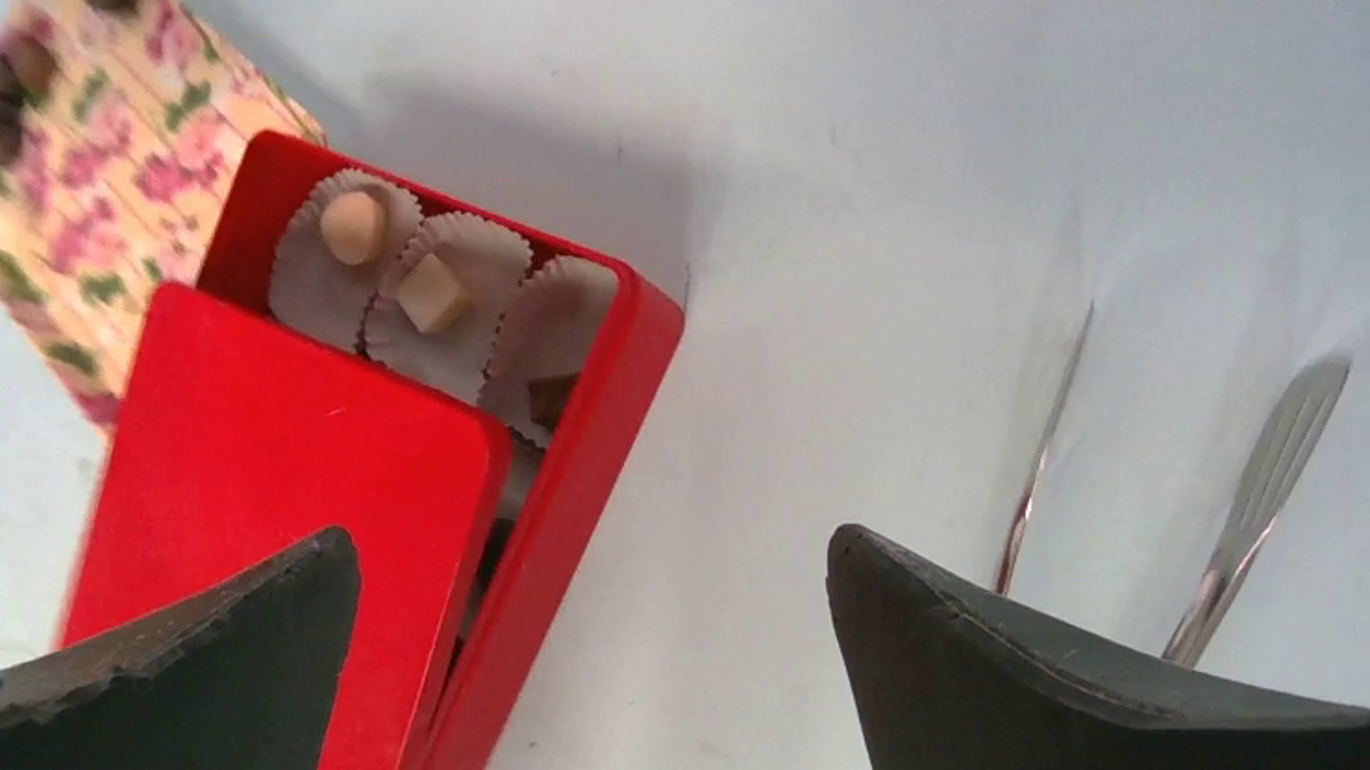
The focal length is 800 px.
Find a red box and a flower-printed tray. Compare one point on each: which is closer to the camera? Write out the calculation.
Red box: pixel (254, 408), depth: about 32.3 cm
Flower-printed tray: pixel (80, 223), depth: about 48.1 cm
Compare the depths: 32.3 < 48.1
Closer: red box
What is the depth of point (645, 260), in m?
0.340
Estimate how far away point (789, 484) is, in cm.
31.1
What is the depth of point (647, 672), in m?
0.327
